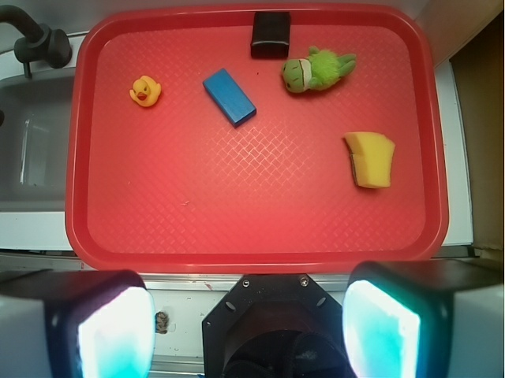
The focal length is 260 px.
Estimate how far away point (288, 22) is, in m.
0.286
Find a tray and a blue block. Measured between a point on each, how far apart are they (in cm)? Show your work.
Tray: at (260, 257), depth ≈ 27.5 cm
Blue block: at (230, 97), depth ≈ 28.5 cm
Difference in the image plane ≈ 17.6 cm
Depth difference = 28.5 - 27.5 = 1.0 cm
Straight-line distance = √(difference in the image plane² + depth difference²) = √(17.6² + 1.0²) = 17.6 cm
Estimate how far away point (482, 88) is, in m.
0.257
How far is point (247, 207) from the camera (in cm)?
28.4
